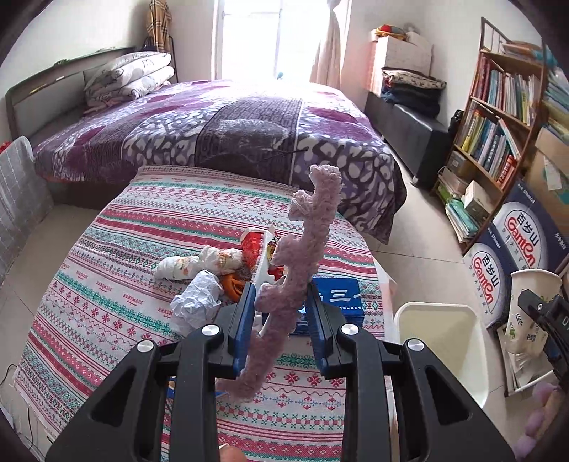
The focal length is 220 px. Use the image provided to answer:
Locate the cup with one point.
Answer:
(518,324)

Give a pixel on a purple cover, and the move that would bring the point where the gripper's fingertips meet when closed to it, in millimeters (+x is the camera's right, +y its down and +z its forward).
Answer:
(231, 124), offset (-132, -336, 402)

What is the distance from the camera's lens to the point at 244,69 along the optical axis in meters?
1.966

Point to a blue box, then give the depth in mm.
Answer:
[338,295], 268 mm

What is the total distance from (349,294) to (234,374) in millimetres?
233

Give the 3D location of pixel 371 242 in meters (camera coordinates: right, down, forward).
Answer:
(0.334, 0.027, 0.761)

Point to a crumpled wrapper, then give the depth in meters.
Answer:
[196, 263], 0.295 meters

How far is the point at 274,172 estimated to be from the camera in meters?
0.523

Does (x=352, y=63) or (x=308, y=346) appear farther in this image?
(x=352, y=63)

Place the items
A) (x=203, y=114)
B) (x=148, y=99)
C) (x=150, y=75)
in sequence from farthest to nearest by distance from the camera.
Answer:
(x=150, y=75), (x=148, y=99), (x=203, y=114)

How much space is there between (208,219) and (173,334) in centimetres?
21.1

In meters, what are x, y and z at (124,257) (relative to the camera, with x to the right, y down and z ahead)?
(-0.274, 0.039, 0.314)

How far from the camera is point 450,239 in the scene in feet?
2.689

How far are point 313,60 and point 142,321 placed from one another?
2.497 meters

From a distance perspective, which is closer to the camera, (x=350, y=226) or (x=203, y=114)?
(x=350, y=226)

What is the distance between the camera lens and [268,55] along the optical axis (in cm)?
182.2

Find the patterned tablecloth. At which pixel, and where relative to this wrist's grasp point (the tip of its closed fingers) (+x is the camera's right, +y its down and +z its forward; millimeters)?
(142, 249), offset (-239, -11, 196)

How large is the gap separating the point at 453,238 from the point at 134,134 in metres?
1.384

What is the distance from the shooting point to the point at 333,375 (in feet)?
0.207

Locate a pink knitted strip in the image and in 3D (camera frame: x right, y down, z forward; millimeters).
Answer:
[313,227], at (18, -4, 119)

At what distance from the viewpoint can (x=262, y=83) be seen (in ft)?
4.095

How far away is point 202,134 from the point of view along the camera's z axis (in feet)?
1.669

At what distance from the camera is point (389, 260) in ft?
2.322
